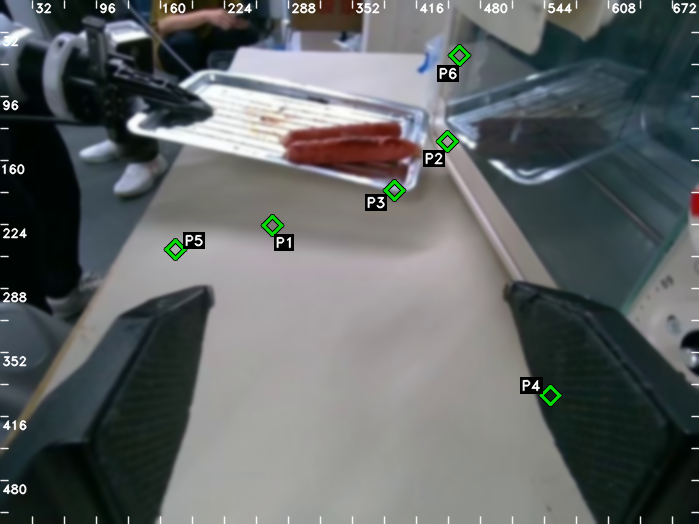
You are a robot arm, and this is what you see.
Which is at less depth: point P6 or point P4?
point P4
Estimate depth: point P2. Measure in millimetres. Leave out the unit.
345
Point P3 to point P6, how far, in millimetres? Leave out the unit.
125
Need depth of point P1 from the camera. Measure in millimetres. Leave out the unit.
317
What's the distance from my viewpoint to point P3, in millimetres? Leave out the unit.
338
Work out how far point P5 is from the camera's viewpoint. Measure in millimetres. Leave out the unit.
292
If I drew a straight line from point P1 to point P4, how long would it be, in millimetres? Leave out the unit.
258
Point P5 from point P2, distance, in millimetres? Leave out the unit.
222
